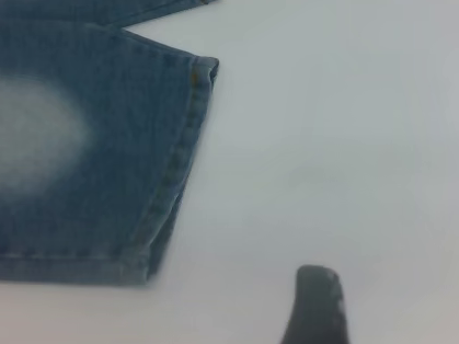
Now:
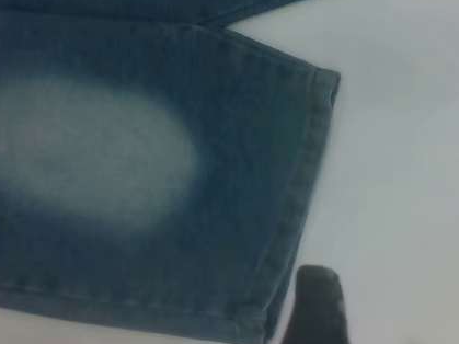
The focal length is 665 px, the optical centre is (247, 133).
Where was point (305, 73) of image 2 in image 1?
[187, 59]
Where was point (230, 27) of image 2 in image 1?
[121, 28]
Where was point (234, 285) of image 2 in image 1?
[119, 231]
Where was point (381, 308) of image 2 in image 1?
[257, 239]
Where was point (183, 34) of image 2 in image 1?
[77, 32]
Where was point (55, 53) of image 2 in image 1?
out of view
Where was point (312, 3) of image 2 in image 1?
[194, 12]
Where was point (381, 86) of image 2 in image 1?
[254, 68]
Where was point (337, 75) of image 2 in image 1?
[216, 60]
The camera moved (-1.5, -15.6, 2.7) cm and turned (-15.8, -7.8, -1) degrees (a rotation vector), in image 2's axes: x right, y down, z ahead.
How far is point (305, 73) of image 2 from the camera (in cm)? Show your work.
Match in image 1: (187, 59)
Lens distortion: small
Without the rotation = (187, 59) rotated by (15.8, 7.8, 1) degrees = (280, -138)
Shift in y = -138 - 73 = -211 px
Pixels from centre = -138 - 133 = -271 px
Depth = (focal length * move down - pixels from centre * move ahead) / shift = (665 * (-15.6) - (-271) * 2.7) / (-211) = (-10374 - (-731.7)) / (-211) = -9642.3 / (-211) = 45.7 cm
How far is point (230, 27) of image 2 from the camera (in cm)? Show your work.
Match in image 1: (121, 28)
Lens distortion: small
Without the rotation = (121, 28) rotated by (15.8, 7.8, 1) degrees = (210, -172)
Shift in y = -172 - 27 = -199 px
Pixels from centre = -172 - 133 = -305 px
Depth = (focal length * move down - pixels from centre * move ahead) / shift = (665 * (-15.6) - (-305) * 2.7) / (-199) = (-10374 - (-823.5)) / (-199) = -9550.5 / (-199) = 48.0 cm
